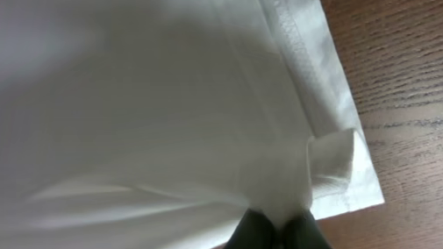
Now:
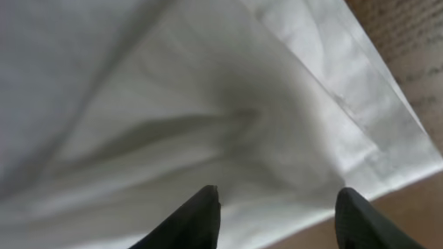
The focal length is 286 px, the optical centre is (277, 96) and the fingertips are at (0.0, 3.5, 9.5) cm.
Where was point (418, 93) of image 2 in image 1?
[375, 137]
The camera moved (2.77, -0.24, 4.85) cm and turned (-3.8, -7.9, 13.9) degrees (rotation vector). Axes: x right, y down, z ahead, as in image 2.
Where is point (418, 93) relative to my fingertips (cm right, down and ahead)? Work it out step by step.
Same point in image 1: (375, 137)
Lens distortion: small
With the camera's turn undone = (375, 137) rotated by (3.8, 7.9, -13.9) degrees = (426, 89)
Parallax in x = 426 − 418 = 8 px, too small to triangulate
Depth ≈ 9.7 cm
Right of the camera = (x − centre x) × depth / focal length = (418 − 277) × 9.7 / 286 = 4.8 cm
Down from the camera = (y − centre y) × depth / focal length = (93 − 96) × 9.7 / 286 = -0.1 cm
Offset = (right, down, depth) − fingertips = (4.8, -0.1, 9.7) − (0.0, 3.5, 9.5) = (4.8, -3.6, 0.2) cm
Between the fingers? no
